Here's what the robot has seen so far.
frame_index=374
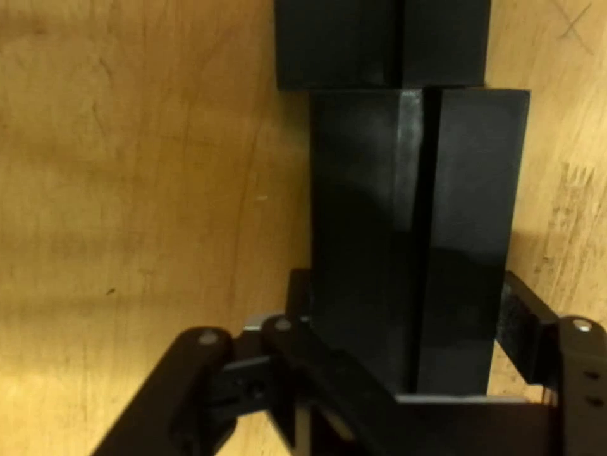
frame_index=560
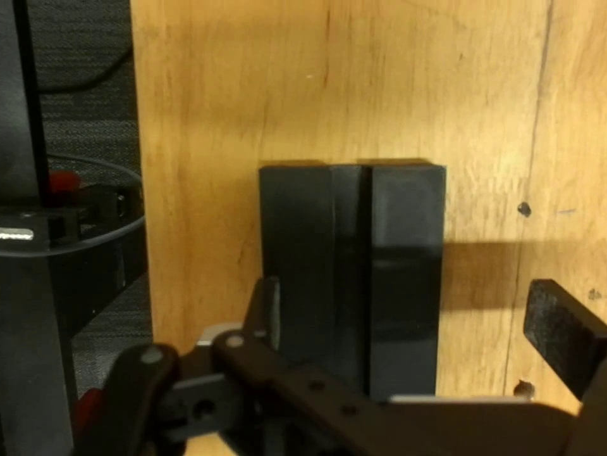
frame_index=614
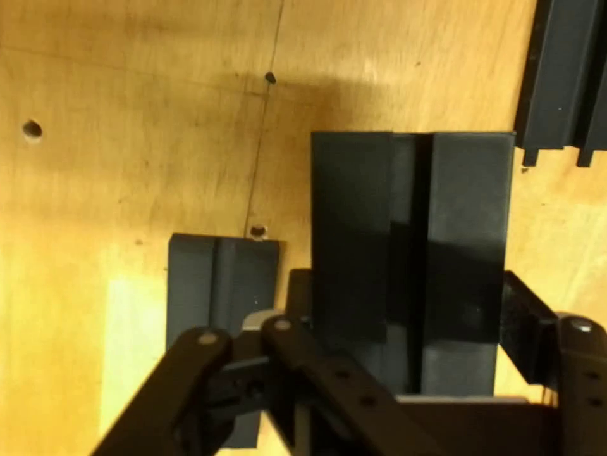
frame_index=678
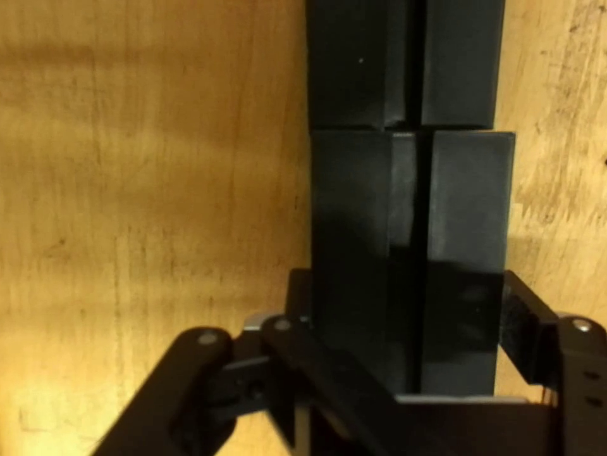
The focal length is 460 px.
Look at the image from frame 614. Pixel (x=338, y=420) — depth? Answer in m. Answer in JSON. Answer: {"answer_m": 0.083}
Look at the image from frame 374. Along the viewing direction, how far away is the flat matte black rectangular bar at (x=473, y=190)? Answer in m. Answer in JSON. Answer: {"answer_m": 0.135}
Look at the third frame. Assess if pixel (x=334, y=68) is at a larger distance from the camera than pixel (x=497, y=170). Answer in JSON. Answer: {"answer": true}
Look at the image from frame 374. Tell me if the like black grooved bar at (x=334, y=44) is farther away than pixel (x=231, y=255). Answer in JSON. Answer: {"answer": false}
